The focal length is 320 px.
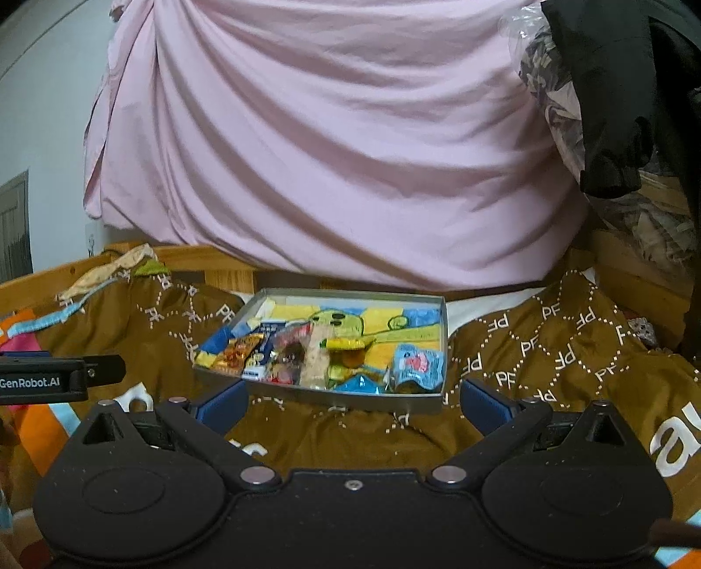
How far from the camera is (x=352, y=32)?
50.0 cm

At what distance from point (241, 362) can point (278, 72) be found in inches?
23.17

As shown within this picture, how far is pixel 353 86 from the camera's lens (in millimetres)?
567

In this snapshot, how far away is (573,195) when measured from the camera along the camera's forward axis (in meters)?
0.541

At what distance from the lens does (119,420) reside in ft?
0.214

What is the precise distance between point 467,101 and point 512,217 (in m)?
0.258

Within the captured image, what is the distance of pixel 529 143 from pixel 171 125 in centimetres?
78.7

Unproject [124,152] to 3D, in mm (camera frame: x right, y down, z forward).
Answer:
(-544, -354, 571)

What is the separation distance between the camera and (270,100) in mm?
551

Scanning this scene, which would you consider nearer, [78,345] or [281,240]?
[78,345]

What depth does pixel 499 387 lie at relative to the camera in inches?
14.53

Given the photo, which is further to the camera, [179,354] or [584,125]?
[179,354]

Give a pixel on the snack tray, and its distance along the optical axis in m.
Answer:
[332, 401], 0.389 m

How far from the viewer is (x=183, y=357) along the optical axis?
1.457 feet

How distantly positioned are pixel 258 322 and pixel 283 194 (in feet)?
0.782

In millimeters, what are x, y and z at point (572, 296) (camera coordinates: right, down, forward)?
(327, -9, 416)

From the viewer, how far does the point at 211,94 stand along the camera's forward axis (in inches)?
21.44
